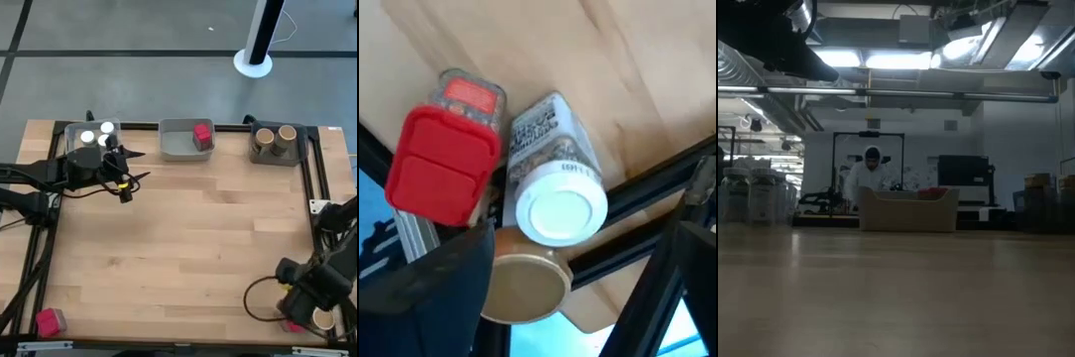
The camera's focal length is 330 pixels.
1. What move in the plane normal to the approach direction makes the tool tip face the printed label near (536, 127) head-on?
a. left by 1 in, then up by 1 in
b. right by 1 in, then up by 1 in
a.
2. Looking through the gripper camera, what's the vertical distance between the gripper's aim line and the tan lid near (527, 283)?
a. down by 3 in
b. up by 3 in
a.
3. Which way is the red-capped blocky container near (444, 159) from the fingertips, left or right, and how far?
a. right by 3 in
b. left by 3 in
b.
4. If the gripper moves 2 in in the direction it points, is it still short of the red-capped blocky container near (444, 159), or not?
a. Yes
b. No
a.
